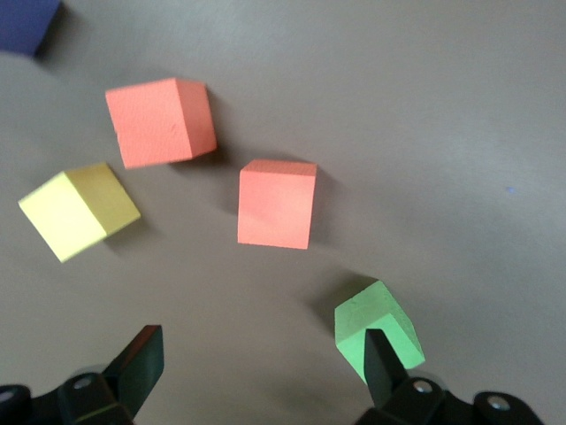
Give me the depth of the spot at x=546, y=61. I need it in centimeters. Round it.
The spot at x=546, y=61 lies at roughly 28 cm from the camera.
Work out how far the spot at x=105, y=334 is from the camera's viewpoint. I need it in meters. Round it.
The distance between the lens and the spot at x=105, y=334 is 0.41 m.
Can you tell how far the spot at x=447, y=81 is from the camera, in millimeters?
The distance from the camera to the spot at x=447, y=81 is 288 mm.
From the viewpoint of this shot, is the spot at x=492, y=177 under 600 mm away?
yes
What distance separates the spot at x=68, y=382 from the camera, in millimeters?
The estimated depth of the spot at x=68, y=382 from the camera is 106 mm.
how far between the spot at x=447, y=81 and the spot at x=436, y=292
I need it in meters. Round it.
The spot at x=447, y=81 and the spot at x=436, y=292 sit about 0.20 m from each other.
